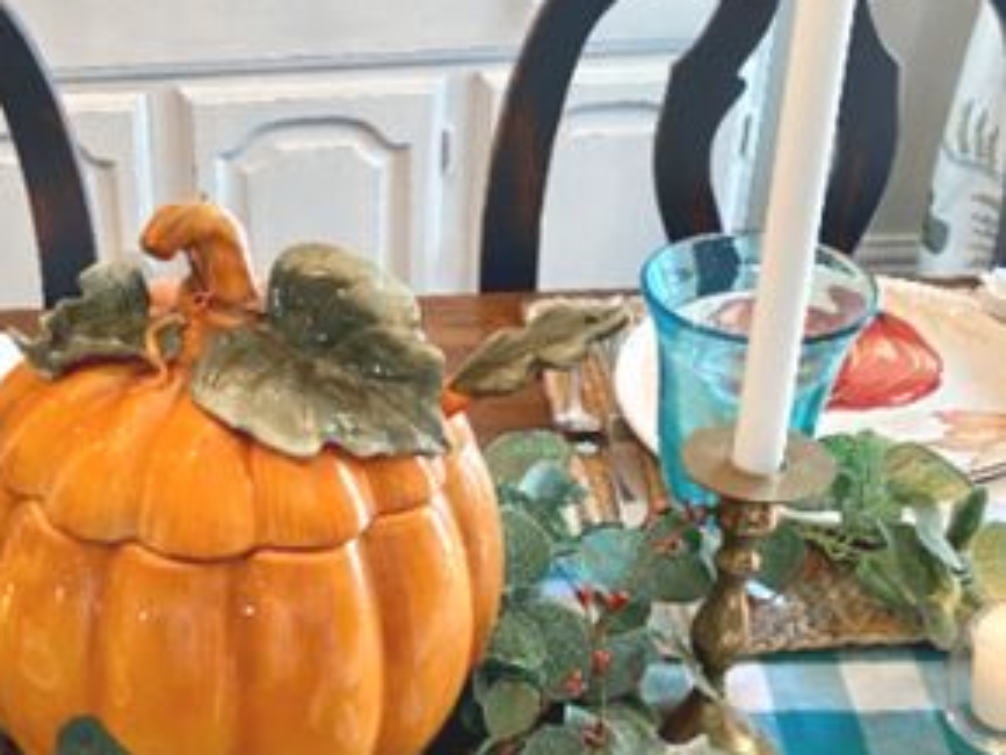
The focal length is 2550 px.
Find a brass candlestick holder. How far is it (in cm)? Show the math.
Position in the image: (732, 582)
Edge pixels: (718, 746), (729, 429)
Span in pixels = √((729 − 718)² + (746 − 429)²) = 317 px
Physical span ≈ 12.7 cm
Distance from the camera = focal length × physical span / span in pixels = 2550 × 12.7 / 317 = 102.2 cm
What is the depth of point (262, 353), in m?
0.977
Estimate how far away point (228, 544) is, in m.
0.965
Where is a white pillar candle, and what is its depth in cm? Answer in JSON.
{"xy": [802, 158], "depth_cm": 95.3}
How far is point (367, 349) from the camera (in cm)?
97.1
